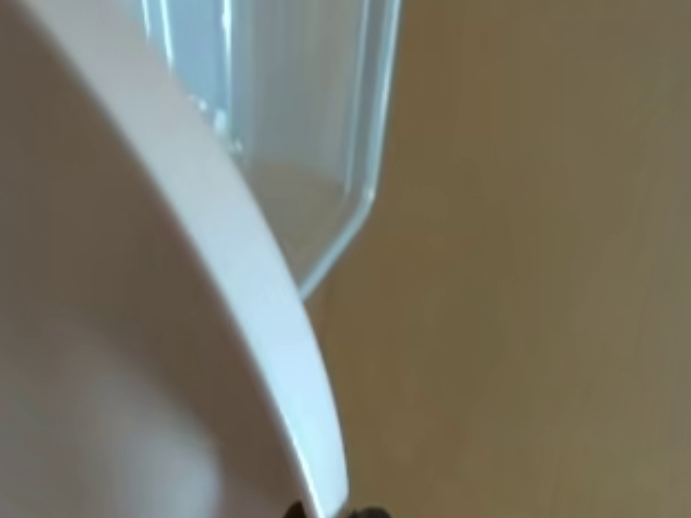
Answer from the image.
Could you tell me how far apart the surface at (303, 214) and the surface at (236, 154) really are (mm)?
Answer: 67
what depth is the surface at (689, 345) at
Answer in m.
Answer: 0.609
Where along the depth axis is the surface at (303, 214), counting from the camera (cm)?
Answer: 44.2
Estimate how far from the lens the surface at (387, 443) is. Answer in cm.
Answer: 88.2
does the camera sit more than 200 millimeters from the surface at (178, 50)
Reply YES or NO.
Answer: YES
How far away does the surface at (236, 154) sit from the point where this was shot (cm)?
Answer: 47.1
